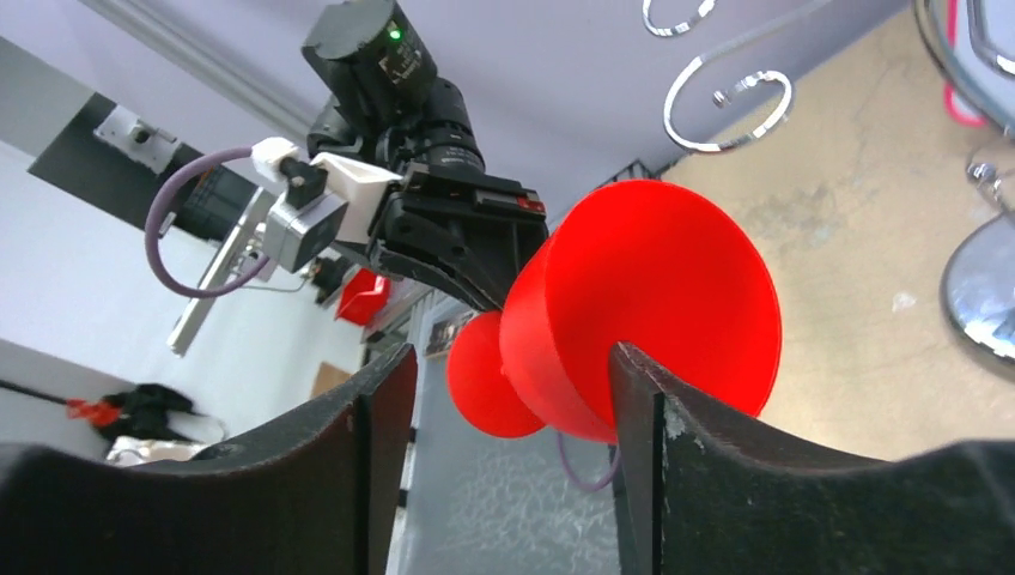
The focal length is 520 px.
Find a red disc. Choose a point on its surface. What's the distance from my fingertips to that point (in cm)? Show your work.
Where the fingertips would meet: at (511, 349), depth ≈ 15.0 cm
Red disc: at (491, 407), depth ≈ 28.9 cm
Forward = object depth − fingertip depth = 28.9 − 15.0 = 13.9 cm
Right of the fingertips ≈ -1.3 cm
Down from the fingertips ≈ 4.7 cm
Total distance = √(forward² + right² + down²) = √(13.9² + (-1.3)² + 4.7²) = 14.7 cm
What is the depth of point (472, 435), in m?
0.780
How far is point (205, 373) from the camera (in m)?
2.459
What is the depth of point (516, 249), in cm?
32.2
